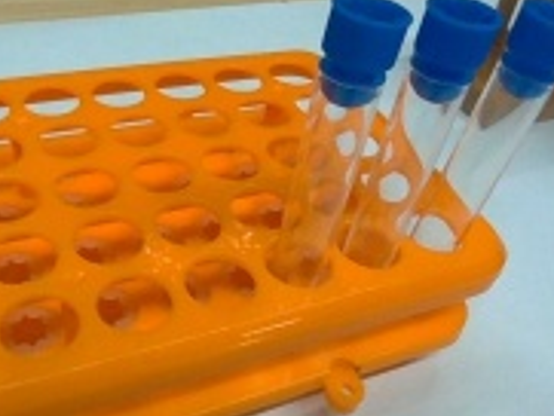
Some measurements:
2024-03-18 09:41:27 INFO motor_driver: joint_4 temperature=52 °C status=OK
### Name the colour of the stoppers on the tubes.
Blue

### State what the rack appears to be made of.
The rack appears to be made of glossy plastic.

### Any idea how far the orange rack located at <44, 246> is from the surface at <277, 396>? I need it in millimeters. Roughly is fine.
75 mm.

### How far does the camera sit from the orange rack located at <44, 246>? I need it in millimeters. Roughly is fine.
168 mm.

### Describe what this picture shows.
Three clear test tubes with blue stoppers stand at one end of an orange rack with rows of mostly empty holes, on a pale surface.

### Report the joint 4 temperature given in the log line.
52 °C

